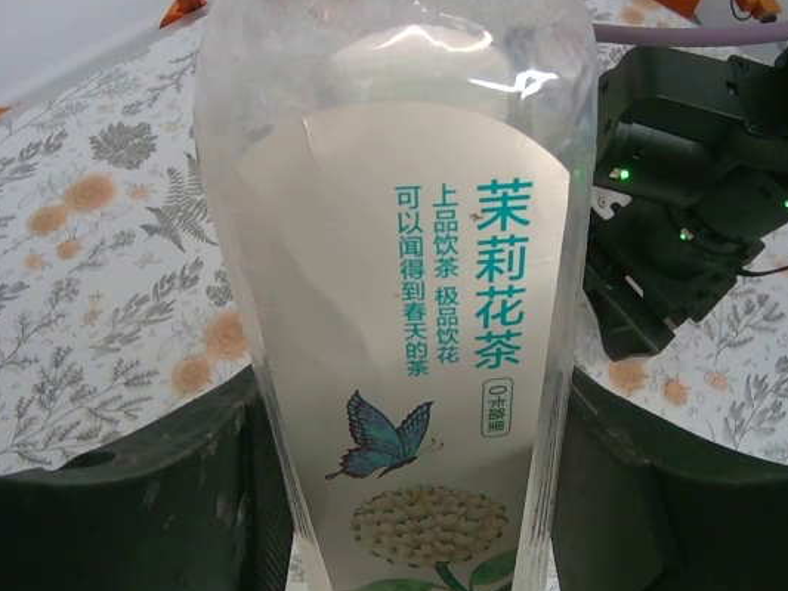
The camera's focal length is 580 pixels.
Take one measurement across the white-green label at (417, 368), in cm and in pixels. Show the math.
Actual size ≈ 4.6 cm
Endpoints: (264, 348), (541, 385)
Size in pixels = √((541 − 264)² + (385 − 348)²) = 279 px
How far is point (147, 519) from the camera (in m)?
0.06
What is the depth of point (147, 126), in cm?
54.9
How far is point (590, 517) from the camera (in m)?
0.09
